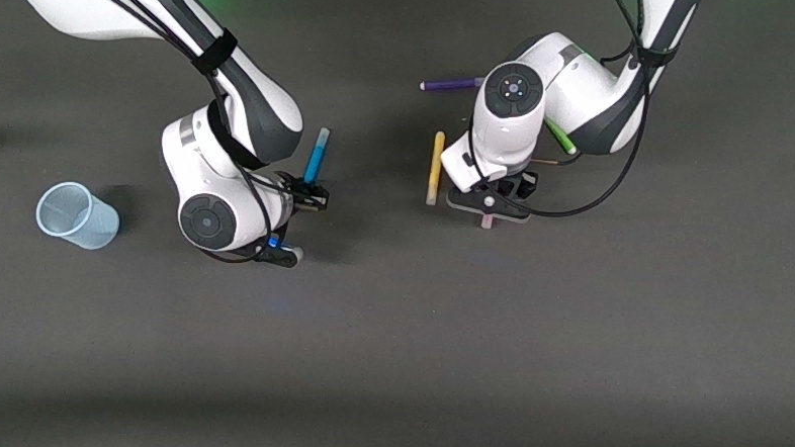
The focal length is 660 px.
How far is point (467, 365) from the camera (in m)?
1.01
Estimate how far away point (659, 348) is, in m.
1.00
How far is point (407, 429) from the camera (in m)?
0.98
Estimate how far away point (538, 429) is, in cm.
97.7
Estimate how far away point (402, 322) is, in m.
1.04
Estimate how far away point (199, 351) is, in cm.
103.3
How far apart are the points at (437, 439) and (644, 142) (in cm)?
59.6
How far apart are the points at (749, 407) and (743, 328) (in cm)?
11.5
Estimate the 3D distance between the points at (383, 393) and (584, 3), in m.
0.78
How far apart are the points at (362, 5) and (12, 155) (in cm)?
68.3
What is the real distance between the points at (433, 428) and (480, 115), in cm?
48.6
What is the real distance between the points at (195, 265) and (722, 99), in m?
0.94
